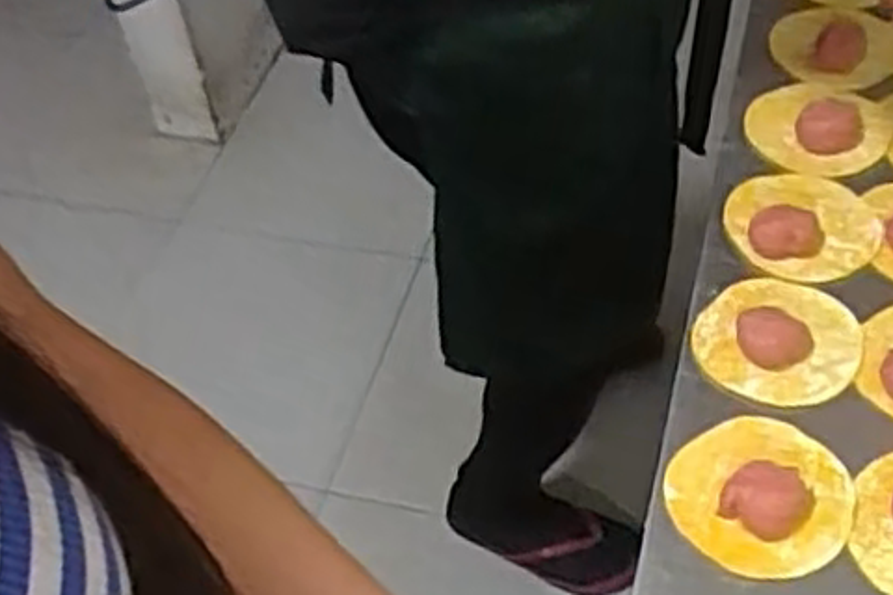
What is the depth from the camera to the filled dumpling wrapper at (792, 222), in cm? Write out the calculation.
Edges: (721, 216), (881, 241)
Actual size parallel to the image plane ≈ 9.4 cm
Size in pixels = sqrt((881 - 721)^2 + (241 - 216)^2) = 162 px
Focal length ≈ 1190 px
Distance = focal length * actual size / size in pixels = 1190 * 9.4 / 162 = 69.0 cm
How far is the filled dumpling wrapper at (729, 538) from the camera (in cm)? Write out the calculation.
Edges: (662, 497), (855, 497)
Actual size parallel to the image plane ≈ 9.2 cm
Size in pixels = 855 - 662 = 193 px
Distance = focal length * actual size / size in pixels = 1190 * 9.2 / 193 = 56.7 cm
